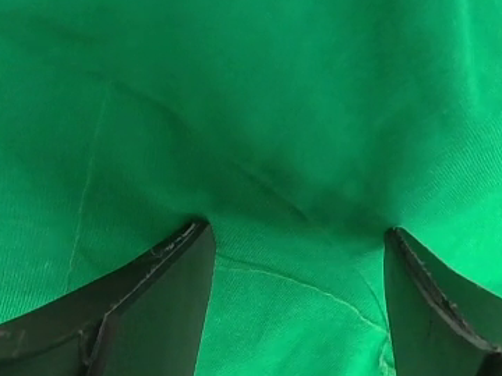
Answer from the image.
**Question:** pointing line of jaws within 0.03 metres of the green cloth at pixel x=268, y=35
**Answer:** no

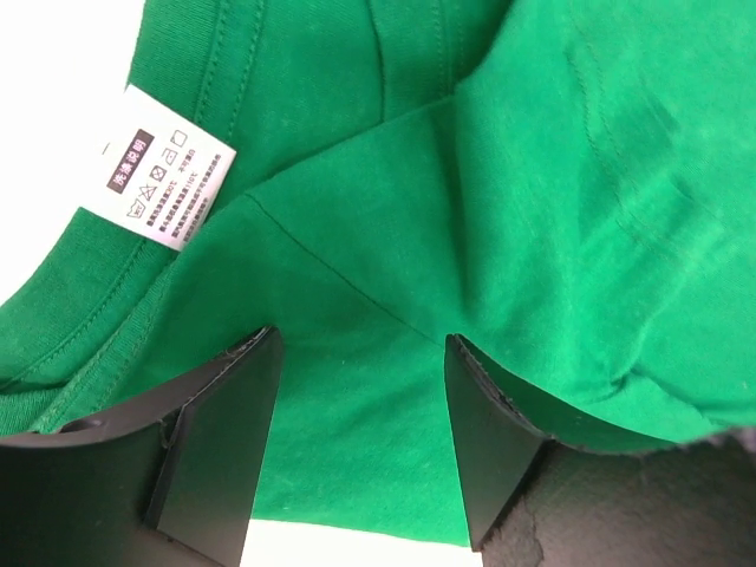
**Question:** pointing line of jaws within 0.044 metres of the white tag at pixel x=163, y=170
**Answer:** no

